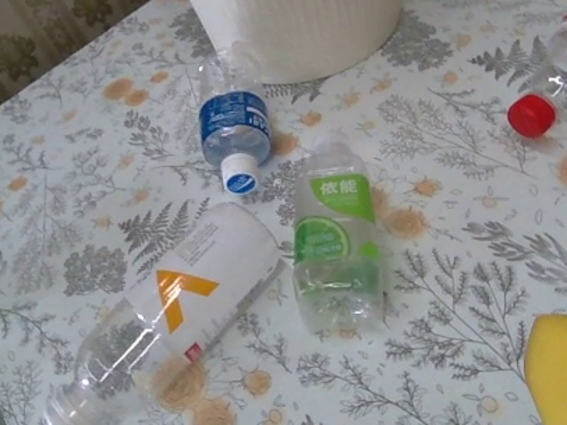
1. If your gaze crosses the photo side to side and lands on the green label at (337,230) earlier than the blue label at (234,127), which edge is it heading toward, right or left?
left
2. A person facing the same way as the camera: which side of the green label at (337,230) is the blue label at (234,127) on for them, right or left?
left
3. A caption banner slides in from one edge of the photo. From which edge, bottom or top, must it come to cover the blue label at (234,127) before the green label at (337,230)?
top
